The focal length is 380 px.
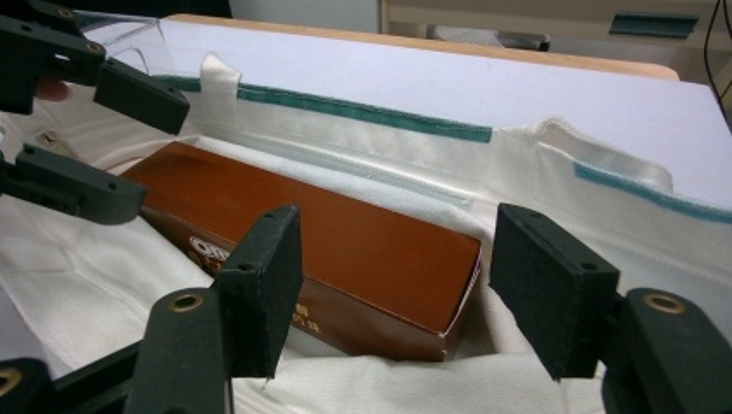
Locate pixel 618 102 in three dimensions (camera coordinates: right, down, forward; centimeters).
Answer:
(22.8, -9.4, 33.5)

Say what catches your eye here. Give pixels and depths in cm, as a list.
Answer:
- box (328, 240): 15.6 cm

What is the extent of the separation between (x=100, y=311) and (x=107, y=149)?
11.1cm

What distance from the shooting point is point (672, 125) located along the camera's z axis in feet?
1.00

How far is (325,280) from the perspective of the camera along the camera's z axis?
0.464 ft

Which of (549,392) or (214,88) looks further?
(214,88)

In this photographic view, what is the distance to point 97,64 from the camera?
6.71 inches

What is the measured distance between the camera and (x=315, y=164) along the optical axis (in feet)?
0.70

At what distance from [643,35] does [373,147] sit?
1373mm

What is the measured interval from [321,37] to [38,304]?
1.445 ft

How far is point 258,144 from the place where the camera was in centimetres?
22.6

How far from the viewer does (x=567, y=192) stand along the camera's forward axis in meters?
0.15

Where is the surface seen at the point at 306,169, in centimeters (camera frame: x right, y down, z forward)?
(-3.2, -2.0, 20.1)

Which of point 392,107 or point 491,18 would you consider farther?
point 491,18

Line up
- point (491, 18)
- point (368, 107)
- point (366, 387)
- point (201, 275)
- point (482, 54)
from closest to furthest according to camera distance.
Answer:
point (366, 387) → point (201, 275) → point (368, 107) → point (482, 54) → point (491, 18)

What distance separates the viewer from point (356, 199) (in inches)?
6.79

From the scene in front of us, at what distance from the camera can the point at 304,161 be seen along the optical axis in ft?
0.71

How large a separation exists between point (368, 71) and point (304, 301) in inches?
12.44
